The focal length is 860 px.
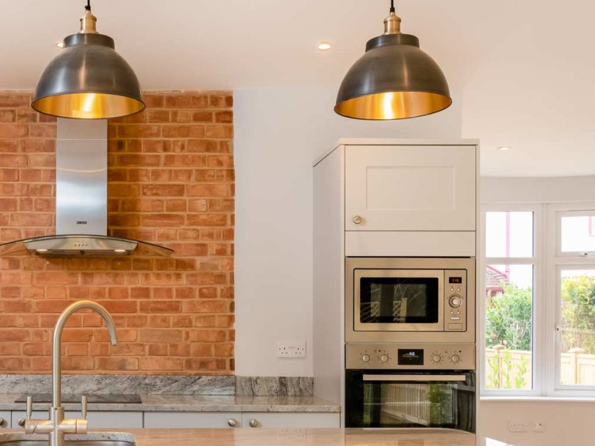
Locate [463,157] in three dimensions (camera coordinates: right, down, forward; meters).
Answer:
(0.72, -0.28, 4.21)

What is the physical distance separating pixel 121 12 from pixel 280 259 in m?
1.63

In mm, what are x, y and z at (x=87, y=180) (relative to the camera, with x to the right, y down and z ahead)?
(-1043, -217, 4231)

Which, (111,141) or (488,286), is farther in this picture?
(488,286)

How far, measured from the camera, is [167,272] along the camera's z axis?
14.6 feet

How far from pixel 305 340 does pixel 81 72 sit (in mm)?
2649

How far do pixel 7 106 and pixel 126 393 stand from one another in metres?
1.62

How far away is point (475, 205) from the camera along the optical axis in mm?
4191

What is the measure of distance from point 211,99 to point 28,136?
3.18 feet

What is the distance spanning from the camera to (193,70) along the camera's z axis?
426 cm

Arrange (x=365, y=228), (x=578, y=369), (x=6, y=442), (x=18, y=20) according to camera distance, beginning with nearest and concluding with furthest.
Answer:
(x=6, y=442)
(x=18, y=20)
(x=365, y=228)
(x=578, y=369)

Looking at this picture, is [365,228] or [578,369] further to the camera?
[578,369]

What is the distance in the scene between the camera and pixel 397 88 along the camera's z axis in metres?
2.32

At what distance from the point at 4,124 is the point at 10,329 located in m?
1.07

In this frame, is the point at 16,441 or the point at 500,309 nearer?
the point at 16,441

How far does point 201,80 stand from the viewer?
14.5ft

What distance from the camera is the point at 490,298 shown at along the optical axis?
7.70 metres

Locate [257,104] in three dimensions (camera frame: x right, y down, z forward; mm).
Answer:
(-225, -609, 4626)

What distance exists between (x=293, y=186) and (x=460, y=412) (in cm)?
141

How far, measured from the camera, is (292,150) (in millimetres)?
4639

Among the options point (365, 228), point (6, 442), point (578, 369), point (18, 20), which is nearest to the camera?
point (6, 442)

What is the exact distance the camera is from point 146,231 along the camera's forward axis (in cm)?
445

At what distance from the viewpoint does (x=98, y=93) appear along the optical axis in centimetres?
218
